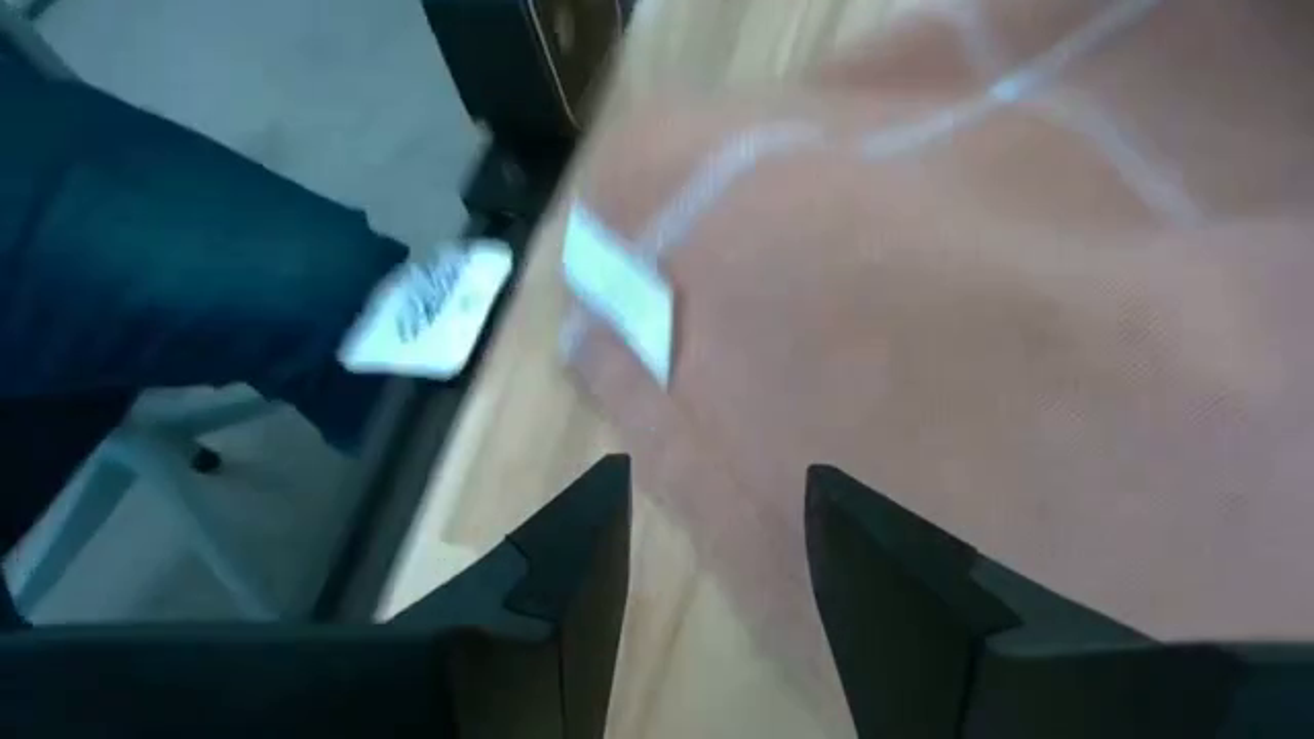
Can the hand, opened 0.036 m, get around the white label?
=> Yes
